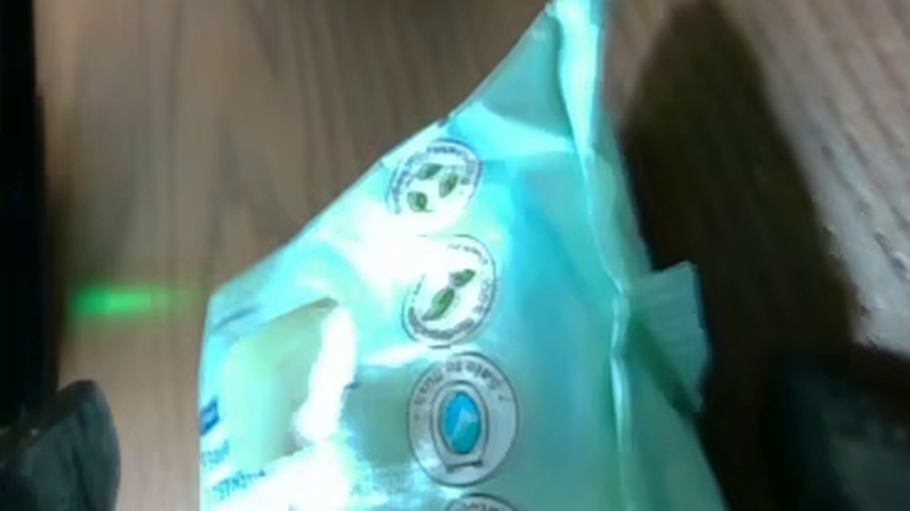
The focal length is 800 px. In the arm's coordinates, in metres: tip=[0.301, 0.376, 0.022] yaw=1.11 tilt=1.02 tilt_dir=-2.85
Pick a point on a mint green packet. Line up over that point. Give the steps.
Mint green packet: at (452, 445)
Where the gripper would land: (435, 434)
Offset right in the picture ≈ 0.002 m
Offset up in the picture ≈ -0.001 m
Picture right, in the arm's axes = (cos(yaw), sin(yaw)) = (cos(1.11), sin(1.11)) = (0.445, 0.896)
Picture up, in the arm's axes = (-sin(yaw), cos(yaw)) = (-0.896, 0.445)
Move = offset right * picture right + offset up * picture up = 0.002 * (0.445, 0.896) + (-0.001) * (-0.896, 0.445) = (0.002, 0.001) m
Goal = tip + move = (0.301, 0.376) + (0.002, 0.001) = (0.303, 0.377) m
Distance to move = sqrt(0.002^2 + 0.001^2) = 0.002 m
Lined up before moving (within 0.02 m)? 0.002 < 0.02, so yes
